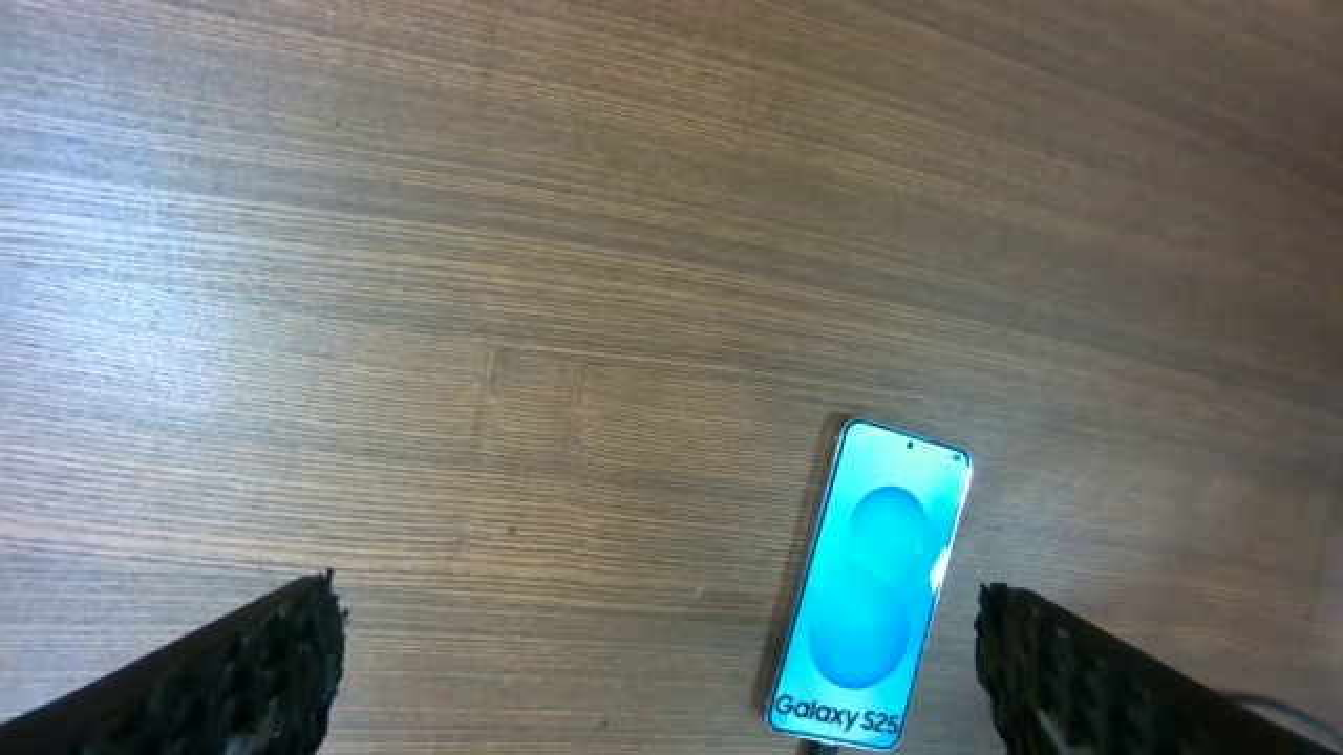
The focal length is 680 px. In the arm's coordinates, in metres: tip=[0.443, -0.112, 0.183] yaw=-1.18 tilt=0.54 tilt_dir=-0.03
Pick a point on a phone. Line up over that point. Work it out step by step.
Phone: at (897, 485)
Where the gripper would land: (557, 471)
Error right in the picture ≈ 0.156 m
Error up in the picture ≈ -0.007 m
Picture right, in the arm's axes = (cos(yaw), sin(yaw)) = (cos(-1.18), sin(-1.18)) = (0.381, -0.925)
Picture up, in the arm's axes = (-sin(yaw), cos(yaw)) = (0.925, 0.381)
Move = error right × picture right + error up × picture up = 0.156 × (0.381, -0.925) + (-0.007) × (0.925, 0.381) = (0.053, -0.147) m
New position = tip + move = (0.443, -0.112) + (0.053, -0.147) = (0.496, -0.259) m
Length of the move = √(0.053² + (-0.147)²) = 0.156 m
Lined up to begin with (within 0.02 m)? 0.156 ≥ 0.02, so no
